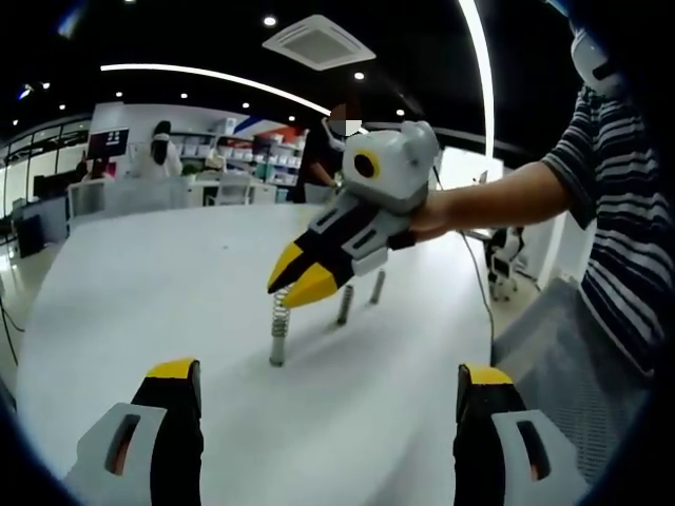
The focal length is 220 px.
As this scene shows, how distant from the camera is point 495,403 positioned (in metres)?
0.058

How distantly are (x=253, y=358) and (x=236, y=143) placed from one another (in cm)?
516.6

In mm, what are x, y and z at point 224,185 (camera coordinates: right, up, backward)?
(-1388, 963, -2452)

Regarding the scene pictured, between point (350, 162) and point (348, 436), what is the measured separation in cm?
24.3

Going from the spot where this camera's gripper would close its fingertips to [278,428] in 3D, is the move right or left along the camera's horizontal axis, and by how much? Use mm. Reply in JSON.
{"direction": "left", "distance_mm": 50}

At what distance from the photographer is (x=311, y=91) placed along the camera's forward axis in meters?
3.670

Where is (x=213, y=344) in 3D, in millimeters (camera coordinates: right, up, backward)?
(-139, -95, -218)

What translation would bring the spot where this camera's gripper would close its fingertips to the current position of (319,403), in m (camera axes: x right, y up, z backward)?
(-0.018, -0.074, -0.064)

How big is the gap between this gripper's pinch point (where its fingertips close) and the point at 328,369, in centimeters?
12.3

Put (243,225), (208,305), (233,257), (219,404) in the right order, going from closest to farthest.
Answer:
(219,404)
(208,305)
(233,257)
(243,225)

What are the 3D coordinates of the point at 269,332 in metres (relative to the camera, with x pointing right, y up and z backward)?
(-0.082, -0.089, -0.263)

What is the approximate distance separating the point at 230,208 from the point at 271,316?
2.946ft

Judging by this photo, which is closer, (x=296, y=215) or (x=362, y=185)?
(x=362, y=185)

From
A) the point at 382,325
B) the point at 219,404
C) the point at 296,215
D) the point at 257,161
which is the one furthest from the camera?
the point at 257,161

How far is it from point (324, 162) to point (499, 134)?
13.310 ft

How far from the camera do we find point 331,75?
2.984 m

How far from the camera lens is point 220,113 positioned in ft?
12.066

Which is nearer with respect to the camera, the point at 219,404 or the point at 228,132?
the point at 219,404

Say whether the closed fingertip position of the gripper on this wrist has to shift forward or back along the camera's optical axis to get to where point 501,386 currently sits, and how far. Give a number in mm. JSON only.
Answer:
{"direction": "back", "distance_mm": 48}

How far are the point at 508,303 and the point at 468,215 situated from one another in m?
3.330

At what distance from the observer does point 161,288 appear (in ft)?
0.931

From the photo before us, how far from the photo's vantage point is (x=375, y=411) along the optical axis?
0.177 meters

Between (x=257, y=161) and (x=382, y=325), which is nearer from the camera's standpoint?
(x=382, y=325)

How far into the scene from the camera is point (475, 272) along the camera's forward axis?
680mm

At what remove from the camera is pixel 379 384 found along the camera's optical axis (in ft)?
0.695

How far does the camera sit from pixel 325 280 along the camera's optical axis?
175mm

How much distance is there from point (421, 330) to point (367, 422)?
19.1 centimetres
